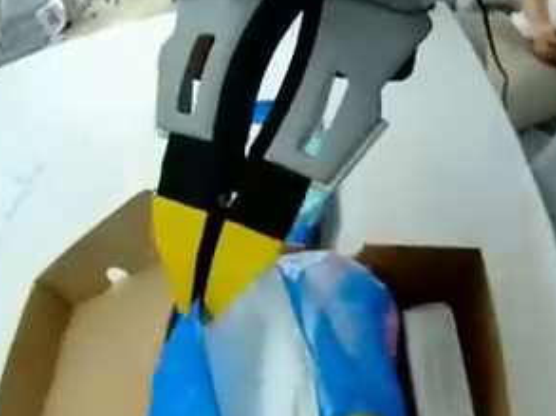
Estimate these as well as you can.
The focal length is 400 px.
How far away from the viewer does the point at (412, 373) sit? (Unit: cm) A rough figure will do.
about 17 cm
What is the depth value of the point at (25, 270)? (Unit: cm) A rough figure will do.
about 35 cm
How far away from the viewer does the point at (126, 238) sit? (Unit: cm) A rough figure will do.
about 23 cm
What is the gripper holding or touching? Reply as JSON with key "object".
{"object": "blue and white plastic package"}
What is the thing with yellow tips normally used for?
Gripping and picking up objects
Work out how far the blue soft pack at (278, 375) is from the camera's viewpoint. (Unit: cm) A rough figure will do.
about 12 cm
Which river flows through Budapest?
The Danube
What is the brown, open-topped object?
A cardboard box
